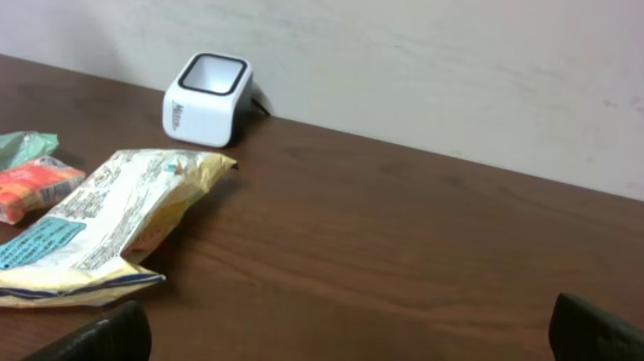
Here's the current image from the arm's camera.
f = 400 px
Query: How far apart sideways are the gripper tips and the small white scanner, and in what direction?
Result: 6.6 inches to the left.
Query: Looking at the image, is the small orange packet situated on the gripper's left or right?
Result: Left.
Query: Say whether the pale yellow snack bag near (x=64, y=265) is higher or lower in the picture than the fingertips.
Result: Higher.
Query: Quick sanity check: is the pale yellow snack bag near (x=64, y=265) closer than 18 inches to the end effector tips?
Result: Yes.
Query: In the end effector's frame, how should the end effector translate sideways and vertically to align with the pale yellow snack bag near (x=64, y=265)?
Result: 7.0 inches to the left, then 2.9 inches down.
